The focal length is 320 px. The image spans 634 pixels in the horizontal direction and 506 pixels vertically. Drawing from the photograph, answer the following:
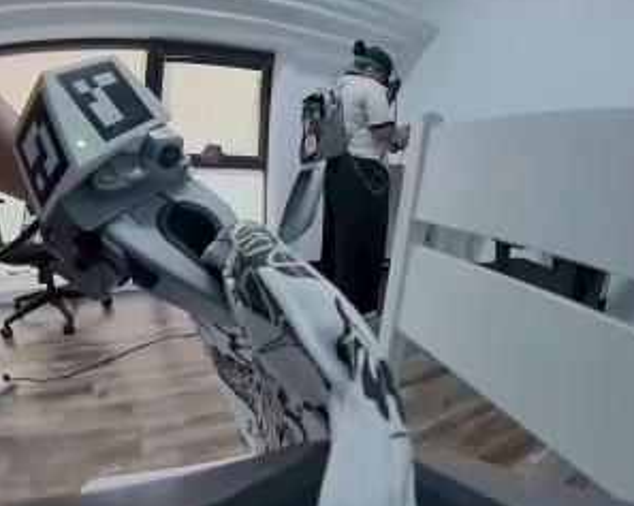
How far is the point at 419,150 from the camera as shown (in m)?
0.320

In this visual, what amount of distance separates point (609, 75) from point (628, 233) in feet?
5.467

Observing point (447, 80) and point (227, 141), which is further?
point (227, 141)

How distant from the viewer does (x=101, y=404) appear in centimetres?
103.7

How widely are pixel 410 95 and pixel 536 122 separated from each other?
2.557m

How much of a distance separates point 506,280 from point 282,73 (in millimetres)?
2547

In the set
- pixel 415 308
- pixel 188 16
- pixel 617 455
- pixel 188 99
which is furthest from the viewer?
pixel 188 99

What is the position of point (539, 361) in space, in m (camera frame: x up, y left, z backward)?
(-0.075, -0.154, -0.183)

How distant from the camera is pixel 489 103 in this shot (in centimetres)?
170.1

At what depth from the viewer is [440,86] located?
2.078 m

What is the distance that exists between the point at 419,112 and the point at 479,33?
28.69 inches

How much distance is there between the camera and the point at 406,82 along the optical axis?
2428 millimetres

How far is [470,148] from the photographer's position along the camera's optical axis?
0.257 meters

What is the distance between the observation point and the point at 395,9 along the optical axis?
1908 mm

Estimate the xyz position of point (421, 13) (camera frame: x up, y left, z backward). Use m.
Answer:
(1.928, -0.759, -2.181)

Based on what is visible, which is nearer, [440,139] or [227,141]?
[440,139]

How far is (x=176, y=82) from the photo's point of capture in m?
2.238
